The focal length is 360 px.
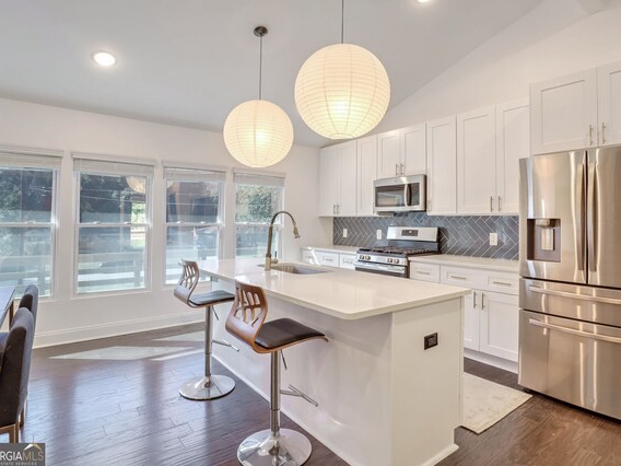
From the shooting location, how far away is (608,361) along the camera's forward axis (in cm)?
228

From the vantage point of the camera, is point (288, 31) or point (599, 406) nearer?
point (599, 406)

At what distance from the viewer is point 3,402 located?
5.24 feet

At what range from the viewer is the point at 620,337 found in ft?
7.32

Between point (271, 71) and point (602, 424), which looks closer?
point (602, 424)

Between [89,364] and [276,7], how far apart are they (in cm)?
344

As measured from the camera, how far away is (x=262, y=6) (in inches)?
114

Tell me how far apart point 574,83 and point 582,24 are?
3.56ft

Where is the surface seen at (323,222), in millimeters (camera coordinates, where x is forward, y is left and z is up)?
(5723, -207, 164)

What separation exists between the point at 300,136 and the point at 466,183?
2.47 meters

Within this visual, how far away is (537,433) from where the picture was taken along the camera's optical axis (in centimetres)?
218

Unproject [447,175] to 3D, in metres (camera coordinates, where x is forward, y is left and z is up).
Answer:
(3.77, -1.45, 0.60)

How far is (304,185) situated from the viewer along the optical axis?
5.49m

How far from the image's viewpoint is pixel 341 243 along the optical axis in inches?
224

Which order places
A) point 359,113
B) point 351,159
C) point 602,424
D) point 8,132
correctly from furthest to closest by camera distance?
point 351,159 → point 8,132 → point 602,424 → point 359,113

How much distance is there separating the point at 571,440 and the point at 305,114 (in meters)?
2.47

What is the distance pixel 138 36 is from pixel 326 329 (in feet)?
9.19

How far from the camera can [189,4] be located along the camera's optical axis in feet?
9.13

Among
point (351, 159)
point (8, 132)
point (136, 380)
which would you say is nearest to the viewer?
point (136, 380)

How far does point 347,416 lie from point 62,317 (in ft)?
11.1

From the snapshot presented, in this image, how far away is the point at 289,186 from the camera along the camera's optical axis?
535 cm

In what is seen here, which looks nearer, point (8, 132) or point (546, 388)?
point (546, 388)

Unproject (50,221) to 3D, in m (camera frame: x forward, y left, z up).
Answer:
(3.89, 2.69, 0.12)
